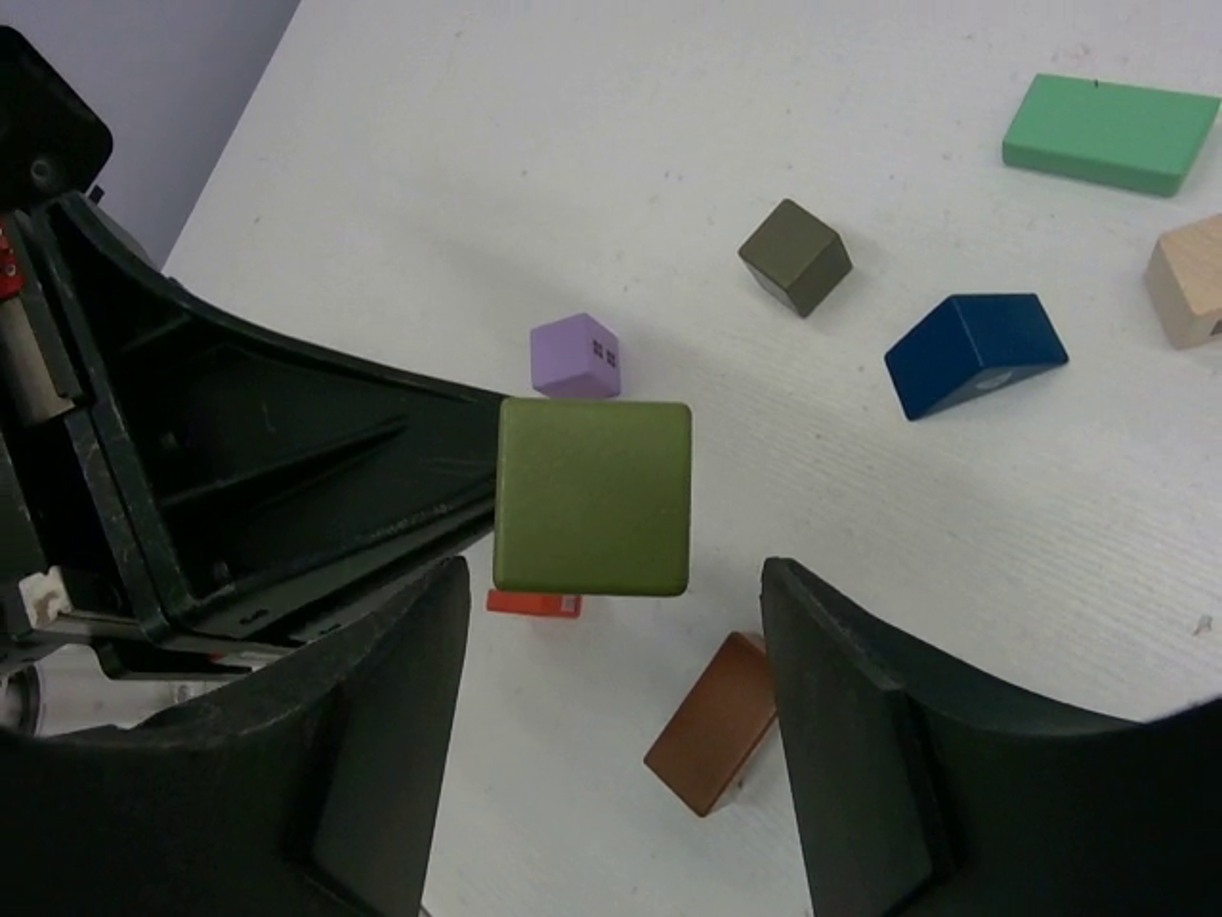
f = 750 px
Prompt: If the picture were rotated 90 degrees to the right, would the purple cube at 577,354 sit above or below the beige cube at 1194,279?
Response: above

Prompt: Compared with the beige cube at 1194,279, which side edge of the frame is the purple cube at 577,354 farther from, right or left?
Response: right

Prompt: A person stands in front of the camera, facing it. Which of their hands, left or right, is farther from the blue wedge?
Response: right

